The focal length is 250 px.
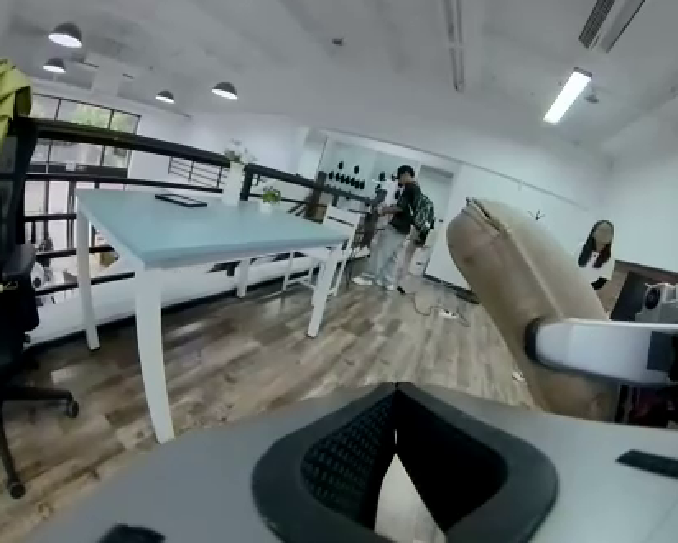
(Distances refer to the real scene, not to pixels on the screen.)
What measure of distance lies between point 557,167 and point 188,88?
318.87 inches

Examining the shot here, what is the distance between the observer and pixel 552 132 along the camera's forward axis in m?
2.71

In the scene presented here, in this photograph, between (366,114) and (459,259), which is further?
(366,114)

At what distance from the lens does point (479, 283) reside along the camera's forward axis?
0.13 meters

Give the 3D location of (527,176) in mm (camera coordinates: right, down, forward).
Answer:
(2964, -1533, 3070)

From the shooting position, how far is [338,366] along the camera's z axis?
58.43 inches

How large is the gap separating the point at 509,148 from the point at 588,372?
4481 mm

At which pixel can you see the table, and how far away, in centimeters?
(178,219), 81.2 centimeters

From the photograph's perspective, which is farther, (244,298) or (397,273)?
(397,273)

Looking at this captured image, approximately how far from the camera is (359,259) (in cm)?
392.2

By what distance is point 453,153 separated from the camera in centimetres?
355.4

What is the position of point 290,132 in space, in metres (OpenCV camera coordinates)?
(-1.106, -2.889, 4.837)

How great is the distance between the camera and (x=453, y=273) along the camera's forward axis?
153.90 inches

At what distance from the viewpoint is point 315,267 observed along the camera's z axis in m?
2.78

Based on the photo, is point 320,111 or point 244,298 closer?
point 244,298

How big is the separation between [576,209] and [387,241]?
3.29 meters

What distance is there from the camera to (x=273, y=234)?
1.00 meters

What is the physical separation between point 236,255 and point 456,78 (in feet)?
13.70
